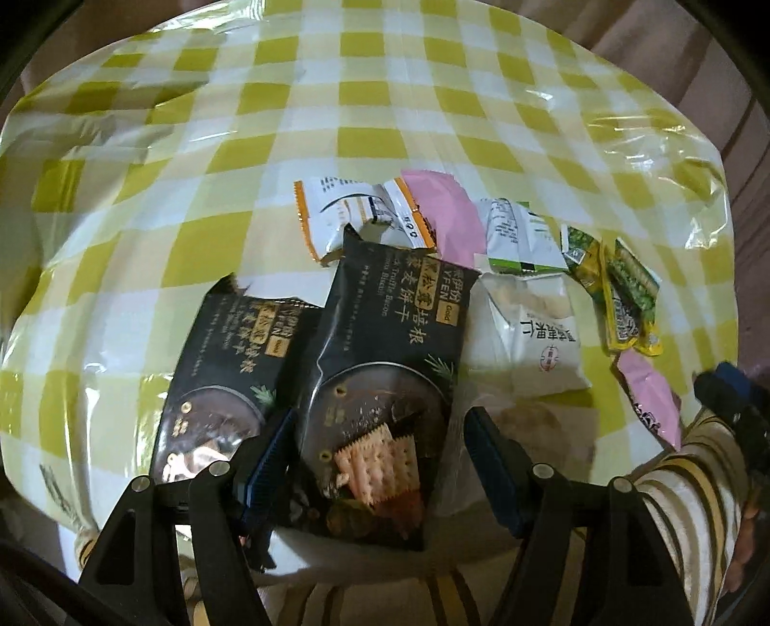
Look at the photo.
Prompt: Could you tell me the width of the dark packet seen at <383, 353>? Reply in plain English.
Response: About 5.2 cm across.

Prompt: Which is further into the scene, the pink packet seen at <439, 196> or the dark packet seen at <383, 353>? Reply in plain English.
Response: It's the pink packet.

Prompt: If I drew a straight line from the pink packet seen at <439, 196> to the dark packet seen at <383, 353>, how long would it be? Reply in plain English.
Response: Estimated: 10.5 cm.

